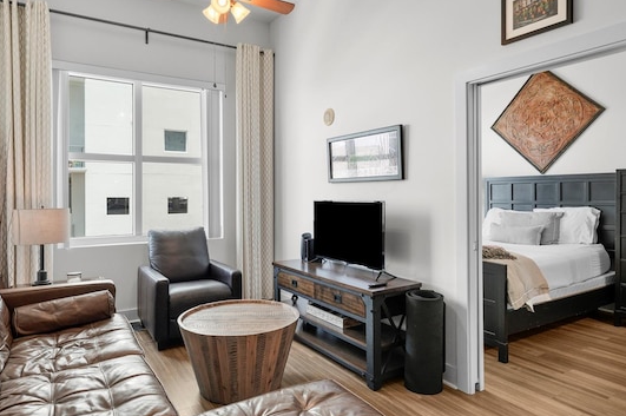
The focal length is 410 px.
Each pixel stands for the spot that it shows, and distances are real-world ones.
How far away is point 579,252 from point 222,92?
3994mm

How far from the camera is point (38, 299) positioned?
8.44ft

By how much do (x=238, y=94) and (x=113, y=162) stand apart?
147 centimetres

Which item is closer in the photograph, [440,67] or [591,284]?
[440,67]

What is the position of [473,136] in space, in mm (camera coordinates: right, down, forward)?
(1009, -455, 2634)

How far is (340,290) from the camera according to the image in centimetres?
293

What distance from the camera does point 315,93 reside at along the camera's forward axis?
406 cm

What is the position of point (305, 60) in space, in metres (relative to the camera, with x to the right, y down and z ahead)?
(-0.08, -1.51, 4.19)

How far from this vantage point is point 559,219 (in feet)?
15.7

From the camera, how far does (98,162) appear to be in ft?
12.7

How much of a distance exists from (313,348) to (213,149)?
238 cm

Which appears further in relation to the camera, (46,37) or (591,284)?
(591,284)

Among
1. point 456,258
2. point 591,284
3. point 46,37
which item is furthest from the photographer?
point 591,284

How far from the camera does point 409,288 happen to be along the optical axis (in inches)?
110

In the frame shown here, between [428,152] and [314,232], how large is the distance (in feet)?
4.12

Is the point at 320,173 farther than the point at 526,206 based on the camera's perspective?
No

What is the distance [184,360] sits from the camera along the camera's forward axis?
3057mm

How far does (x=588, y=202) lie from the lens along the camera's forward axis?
4.66 meters

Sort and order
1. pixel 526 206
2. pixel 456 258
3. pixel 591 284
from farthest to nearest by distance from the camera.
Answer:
pixel 526 206 → pixel 591 284 → pixel 456 258

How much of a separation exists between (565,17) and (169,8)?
11.6 ft

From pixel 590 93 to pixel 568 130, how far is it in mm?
419

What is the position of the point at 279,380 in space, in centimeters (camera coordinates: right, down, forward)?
(-21, 107, 252)

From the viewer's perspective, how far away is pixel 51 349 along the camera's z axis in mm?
2135
